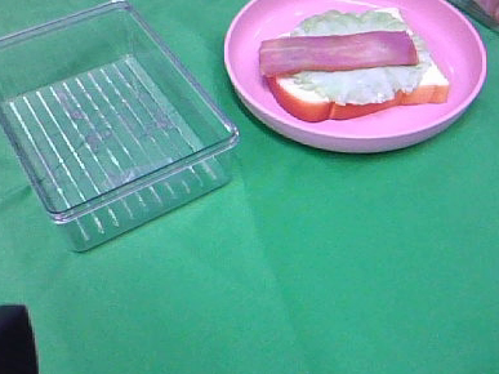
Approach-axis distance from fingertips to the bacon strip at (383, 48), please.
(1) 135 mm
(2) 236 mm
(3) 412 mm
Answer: (3)
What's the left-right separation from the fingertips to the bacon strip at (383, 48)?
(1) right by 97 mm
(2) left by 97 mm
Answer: (1)
